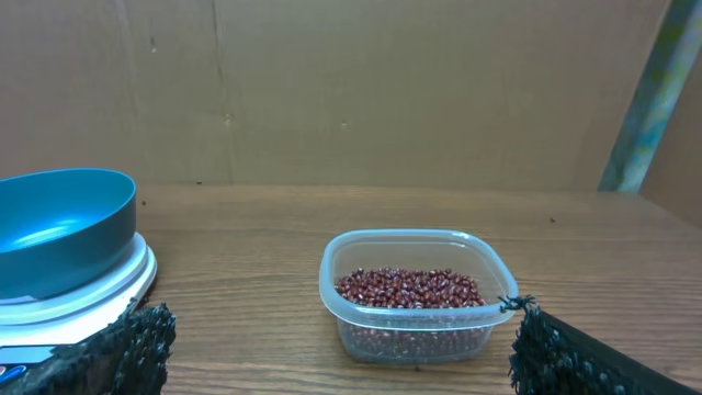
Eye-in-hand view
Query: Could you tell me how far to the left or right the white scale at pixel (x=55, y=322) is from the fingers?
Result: 24.9 cm to the left
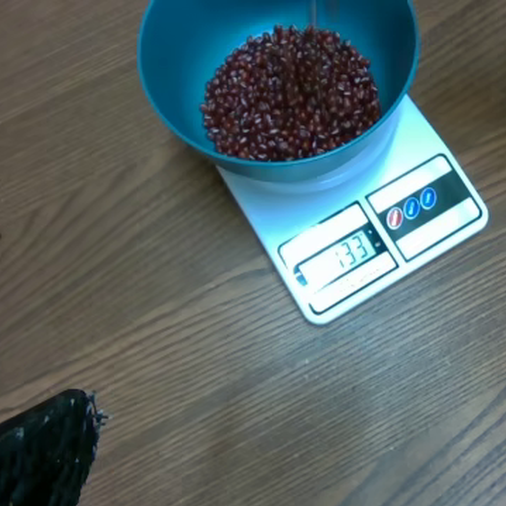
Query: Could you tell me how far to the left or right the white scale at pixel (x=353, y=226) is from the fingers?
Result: 2.4 cm to the right
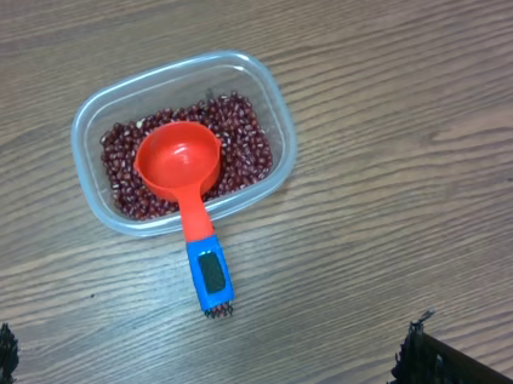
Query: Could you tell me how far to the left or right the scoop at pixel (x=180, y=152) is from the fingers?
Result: 2.6 cm to the left
